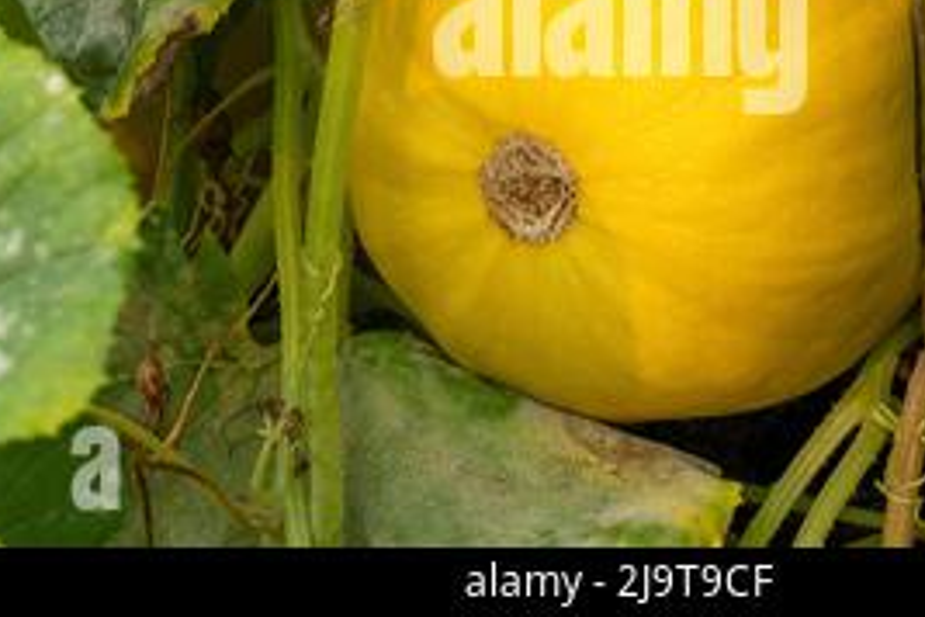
[request] The large green leaf located at x=441, y=466 — depth?
[reply] 1.25 metres
[request] Estimate the distance from the camera to the yellow squash located at x=698, y=95.
[reply] 1.23 metres
[request] How far off is the green vine stem located at x=358, y=5 from the yellow squash located at x=698, y=95?
[reply] 0.10 metres
[request] In the actual world, the point at x=653, y=164 is how far from the point at x=479, y=327?
[reply] 0.08 metres
[request] What is the distance between the camera and the point at x=479, y=327?
[reply] 1.27 metres
[request] What depth would a depth sensor at the camera report for the green vine stem located at x=358, y=5?
[reply] 1.19 metres
[request] Measure how far the point at x=836, y=171 and the large green leaf located at x=441, y=466 are from each other.
[reply] 0.14 metres
